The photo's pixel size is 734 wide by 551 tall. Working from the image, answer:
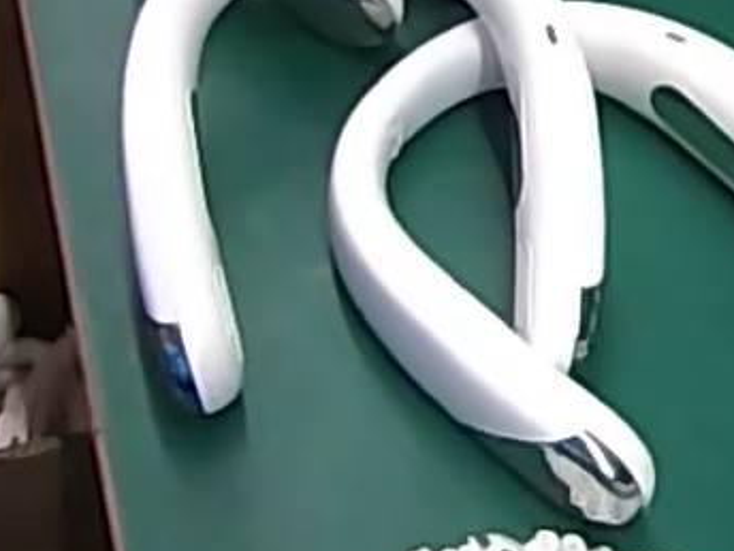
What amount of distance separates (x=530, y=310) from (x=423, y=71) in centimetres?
12.5

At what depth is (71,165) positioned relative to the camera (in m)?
0.600

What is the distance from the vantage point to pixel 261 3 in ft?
2.203

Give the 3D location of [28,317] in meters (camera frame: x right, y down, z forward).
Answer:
(-0.311, 0.038, 1.282)

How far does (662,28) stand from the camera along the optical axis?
62.7 centimetres

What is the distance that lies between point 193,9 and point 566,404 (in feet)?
0.710

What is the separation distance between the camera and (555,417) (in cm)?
51.7

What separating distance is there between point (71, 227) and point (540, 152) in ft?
0.647

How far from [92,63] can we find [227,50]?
0.256ft

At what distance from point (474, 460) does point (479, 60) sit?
183 mm

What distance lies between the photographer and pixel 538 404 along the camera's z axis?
0.521 m

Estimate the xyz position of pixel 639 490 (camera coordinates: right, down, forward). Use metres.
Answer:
(0.100, 0.079, 0.521)

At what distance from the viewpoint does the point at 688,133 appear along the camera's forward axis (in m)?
0.625

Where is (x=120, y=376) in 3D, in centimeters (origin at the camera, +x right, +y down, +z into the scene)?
(-9.8, 4.0, 55.8)

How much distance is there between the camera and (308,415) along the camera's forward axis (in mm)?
567

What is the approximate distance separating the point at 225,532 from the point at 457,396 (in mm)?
103

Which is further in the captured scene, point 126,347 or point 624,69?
point 624,69

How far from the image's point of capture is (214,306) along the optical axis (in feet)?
1.760

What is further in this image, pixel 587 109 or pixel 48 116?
pixel 48 116

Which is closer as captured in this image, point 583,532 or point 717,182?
point 583,532

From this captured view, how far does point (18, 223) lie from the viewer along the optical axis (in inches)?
46.82
